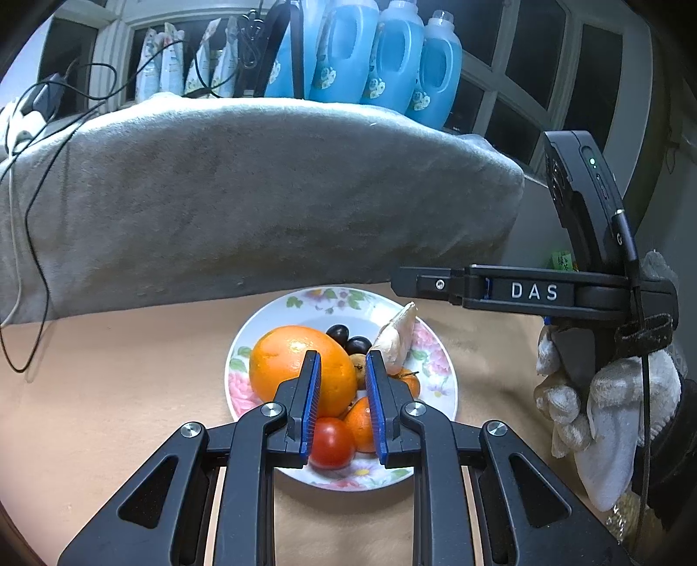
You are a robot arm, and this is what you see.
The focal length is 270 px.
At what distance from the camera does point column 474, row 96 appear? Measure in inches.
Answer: 36.6 inches
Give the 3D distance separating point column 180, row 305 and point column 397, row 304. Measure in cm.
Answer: 21.8 centimetres
